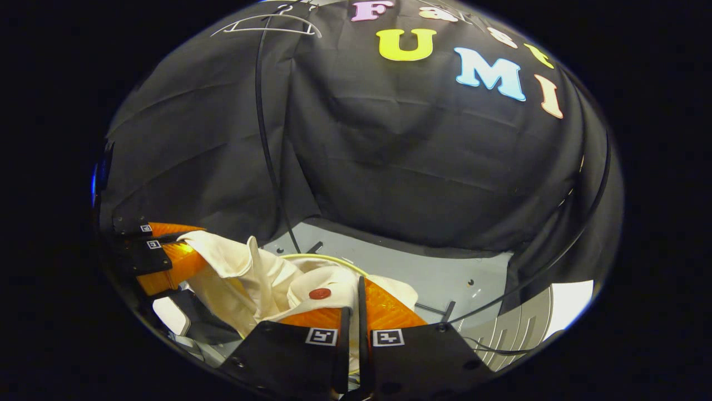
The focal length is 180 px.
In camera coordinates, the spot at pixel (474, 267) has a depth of 31.9 inches.
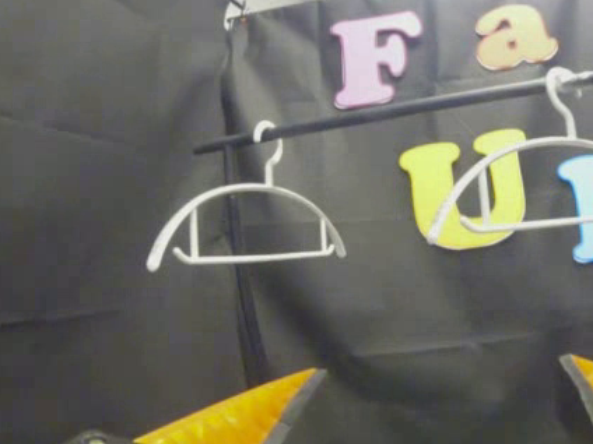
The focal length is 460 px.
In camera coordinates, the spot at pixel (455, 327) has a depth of 37.3 inches.
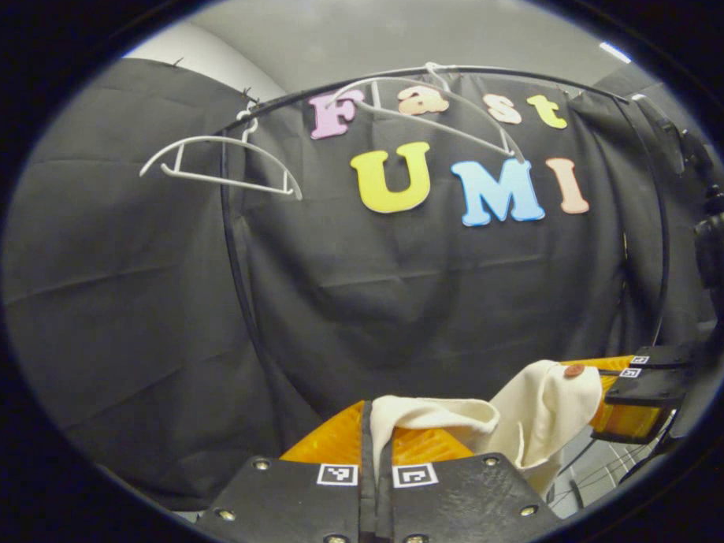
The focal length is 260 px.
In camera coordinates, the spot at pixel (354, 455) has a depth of 3.0 inches.
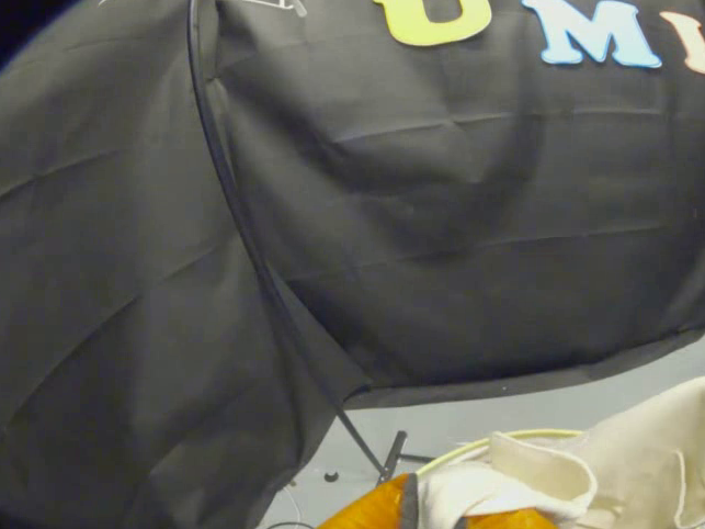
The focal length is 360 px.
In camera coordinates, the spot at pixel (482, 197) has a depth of 30.1 inches.
